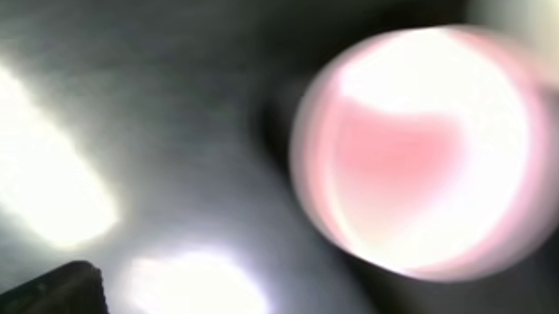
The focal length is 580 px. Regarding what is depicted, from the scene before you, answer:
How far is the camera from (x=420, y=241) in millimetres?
187

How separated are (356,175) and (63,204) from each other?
0.429 feet

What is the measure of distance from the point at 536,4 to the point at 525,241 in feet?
0.45

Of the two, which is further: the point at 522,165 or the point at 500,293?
the point at 500,293

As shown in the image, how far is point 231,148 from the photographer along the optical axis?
0.26m

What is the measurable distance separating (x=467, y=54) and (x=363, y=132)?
42 millimetres

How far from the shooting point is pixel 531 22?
0.19 metres

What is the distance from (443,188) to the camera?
18.8 cm

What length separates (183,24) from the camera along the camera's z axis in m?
0.24

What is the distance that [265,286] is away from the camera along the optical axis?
26.5cm

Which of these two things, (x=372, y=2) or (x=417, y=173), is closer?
(x=417, y=173)

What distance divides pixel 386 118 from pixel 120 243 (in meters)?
0.13

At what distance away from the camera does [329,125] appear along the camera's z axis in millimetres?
178

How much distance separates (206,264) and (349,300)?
0.222 feet

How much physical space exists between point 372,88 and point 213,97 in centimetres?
9.3

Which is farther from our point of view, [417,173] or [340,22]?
[340,22]

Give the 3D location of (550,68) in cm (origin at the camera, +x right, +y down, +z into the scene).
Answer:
(9.3, -3.0, 18.7)

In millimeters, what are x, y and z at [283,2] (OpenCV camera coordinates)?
(2, -67, 249)

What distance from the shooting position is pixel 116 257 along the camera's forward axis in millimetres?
255

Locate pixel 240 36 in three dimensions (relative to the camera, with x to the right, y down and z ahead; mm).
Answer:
(-16, -51, 248)

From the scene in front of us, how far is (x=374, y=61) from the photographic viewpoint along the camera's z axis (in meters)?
0.17
